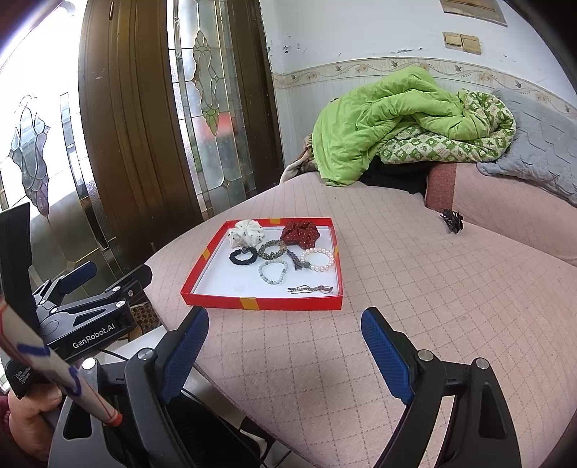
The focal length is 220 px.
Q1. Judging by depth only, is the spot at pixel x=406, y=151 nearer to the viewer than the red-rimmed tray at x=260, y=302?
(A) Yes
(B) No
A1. B

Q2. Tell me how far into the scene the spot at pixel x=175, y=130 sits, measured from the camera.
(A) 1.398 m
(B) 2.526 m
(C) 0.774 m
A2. C

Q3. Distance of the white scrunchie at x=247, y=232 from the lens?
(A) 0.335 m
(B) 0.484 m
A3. B

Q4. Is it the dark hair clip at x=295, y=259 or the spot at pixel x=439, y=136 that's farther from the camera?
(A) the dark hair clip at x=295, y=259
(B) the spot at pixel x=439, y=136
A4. B

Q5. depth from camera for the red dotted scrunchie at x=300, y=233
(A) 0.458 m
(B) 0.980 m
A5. A

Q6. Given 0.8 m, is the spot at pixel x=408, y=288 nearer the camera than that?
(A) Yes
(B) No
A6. A

